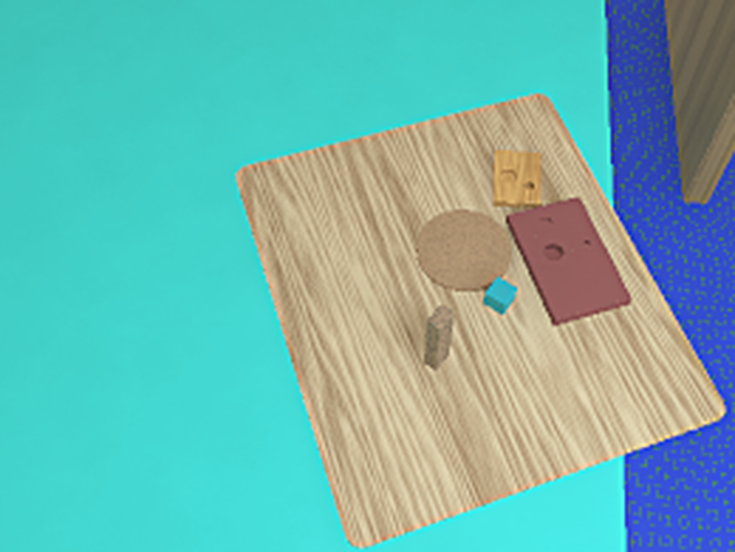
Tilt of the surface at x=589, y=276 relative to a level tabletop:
0°
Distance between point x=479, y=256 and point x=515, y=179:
10.9 cm
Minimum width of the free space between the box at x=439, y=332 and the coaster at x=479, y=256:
6.6 cm
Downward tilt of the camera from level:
59°
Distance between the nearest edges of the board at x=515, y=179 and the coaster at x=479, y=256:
1.7 cm
